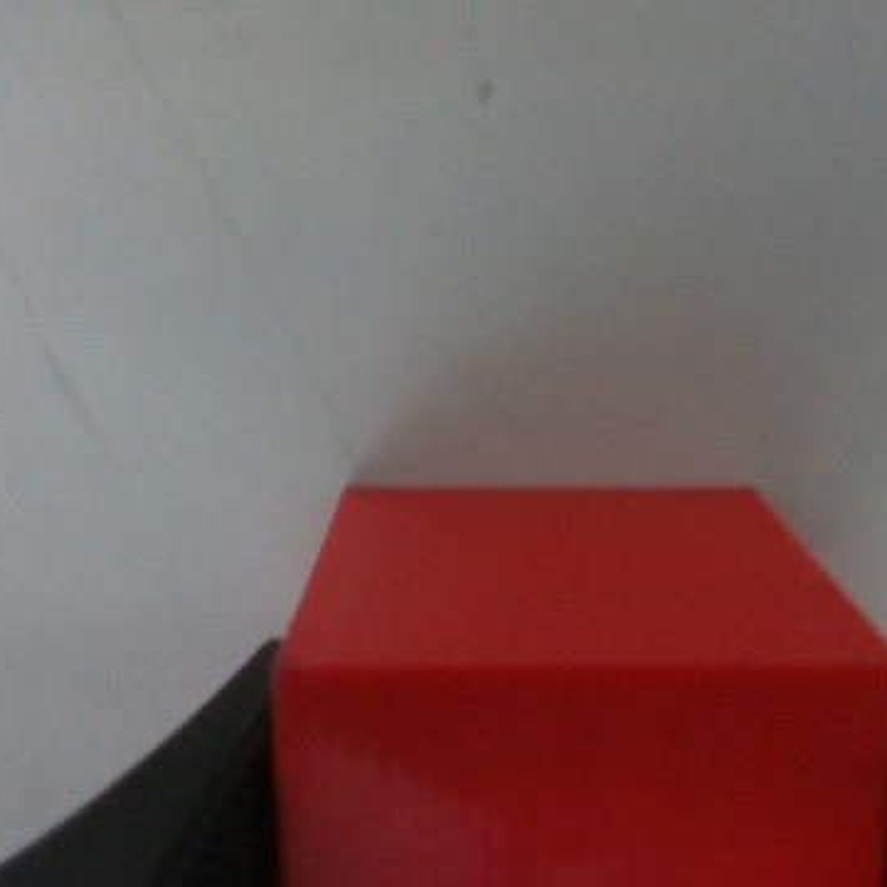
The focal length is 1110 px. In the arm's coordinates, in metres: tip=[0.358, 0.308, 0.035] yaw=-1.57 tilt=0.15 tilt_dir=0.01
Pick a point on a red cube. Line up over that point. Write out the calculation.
Red cube: at (585, 654)
Going straight down, the gripper lands at: (560, 738)
Offset right in the image: about 0.000 m
Offset up in the image: about 0.018 m
Image right, in the arm's axes = (cos(yaw), sin(yaw)) = (cos(-1.57), sin(-1.57)) = (0.001, -1.000)
Image up, in the arm's axes = (-sin(yaw), cos(yaw)) = (1.000, 0.001)
Move = offset right * image right + offset up * image up = 0.000 * (0.001, -1.000) + 0.018 * (1.000, 0.001) = (0.018, 0.000) m
Target = tip + move = (0.358, 0.308) + (0.018, 0.000) = (0.376, 0.308) m
Distance to move = sqrt(0.018^2 + 0.000^2) = 0.018 m
Lined up before the move (within 0.02 m)? 0.018 < 0.02, so yes
